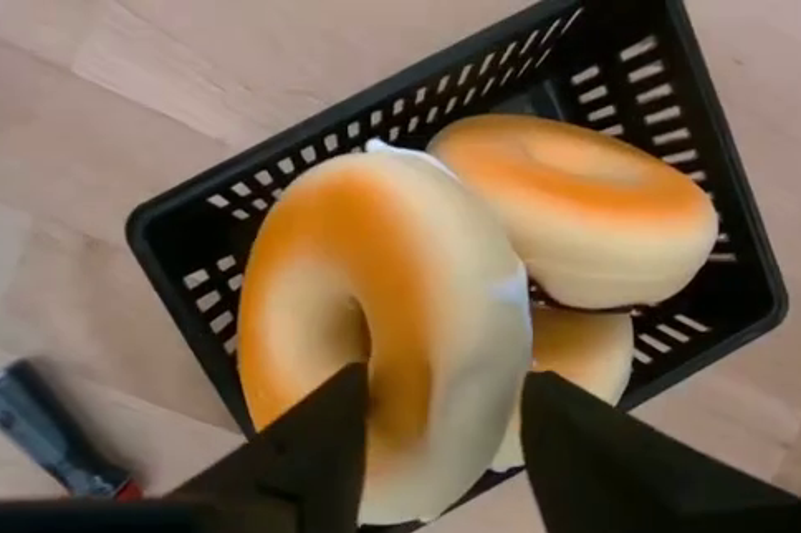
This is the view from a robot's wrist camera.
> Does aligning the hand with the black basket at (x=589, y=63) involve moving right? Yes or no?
yes
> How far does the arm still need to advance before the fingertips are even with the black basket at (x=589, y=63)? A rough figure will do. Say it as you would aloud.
ninety-seven millimetres
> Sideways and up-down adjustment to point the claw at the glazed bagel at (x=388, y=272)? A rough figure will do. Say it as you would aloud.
left: twelve millimetres; up: twenty-five millimetres
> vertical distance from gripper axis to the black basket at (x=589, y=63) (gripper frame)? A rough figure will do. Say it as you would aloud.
up: sixty-five millimetres
